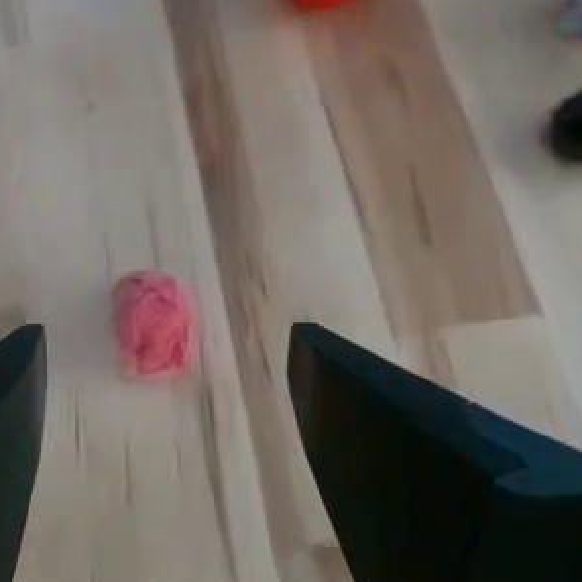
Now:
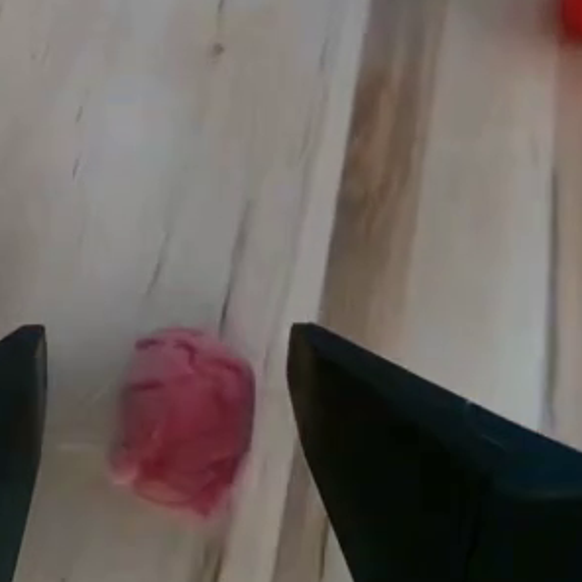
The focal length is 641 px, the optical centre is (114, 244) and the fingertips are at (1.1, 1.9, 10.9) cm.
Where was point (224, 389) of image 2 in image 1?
[165, 294]
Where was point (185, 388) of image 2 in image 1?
[142, 302]
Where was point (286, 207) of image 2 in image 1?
[169, 183]
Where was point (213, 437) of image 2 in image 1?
[168, 321]
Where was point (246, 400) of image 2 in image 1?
[180, 296]
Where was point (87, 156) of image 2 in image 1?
[38, 204]
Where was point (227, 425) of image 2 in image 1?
[174, 312]
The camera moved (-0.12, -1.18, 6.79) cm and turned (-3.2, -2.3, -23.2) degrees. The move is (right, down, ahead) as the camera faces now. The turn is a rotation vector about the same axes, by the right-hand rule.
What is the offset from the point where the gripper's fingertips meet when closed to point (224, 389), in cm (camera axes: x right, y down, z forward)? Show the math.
Same point in image 1: (165, 294)
Lens distortion: small
Corrected for the turn = (165, 294) rotated by (3.2, 2.3, 23.2) degrees = (173, 280)
Disparity in y = 280 - 389 = -109 px
Pixels from centre = 280 - 244 = 36 px
Depth = (focal length * move down - pixels from centre * move ahead) / disparity = (641 * (-1.18) - 36 * 6.79) / (-109) = (-756.38 - 244.44) / (-109) = -1000.82 / (-109) = 9.2 cm
Right of the camera = (x - centre x) * depth / focal length = (224 - 114) * 9.2 / 641 = 1.6 cm
Down from the camera = (y - centre y) * depth / focal length = (389 - 244) * 9.2 / 641 = 2.1 cm
From the fingertips = (right, down, depth) - fingertips = (1.6, 2.1, 9.2) - (1.1, 1.9, 10.9) = (0.5, 0.2, -1.7) cm
Would the fingertips close on that exact spot? yes
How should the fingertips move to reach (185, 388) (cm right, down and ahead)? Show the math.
Same point in image 1: (142, 302)
Lens distortion: small
Corrected for the turn = (142, 302) rotated by (3.2, 2.3, 23.2) degrees = (149, 279)
Disparity in y = 279 - 388 = -109 px
Pixels from centre = 279 - 244 = 35 px
Depth = (focal length * move down - pixels from centre * move ahead) / disparity = (641 * (-1.18) - 35 * 6.79) / (-109) = (-756.38 - 237.65) / (-109) = -994.03 / (-109) = 9.1 cm
Right of the camera = (x - centre x) * depth / focal length = (185 - 114) * 9.1 / 641 = 1.0 cm
Down from the camera = (y - centre y) * depth / focal length = (388 - 244) * 9.1 / 641 = 2.0 cm
From the fingertips = (right, down, depth) - fingertips = (1.0, 2.0, 9.1) - (1.1, 1.9, 10.9) = (-0.1, 0.1, -1.8) cm
Would the fingertips close on that exact spot? yes
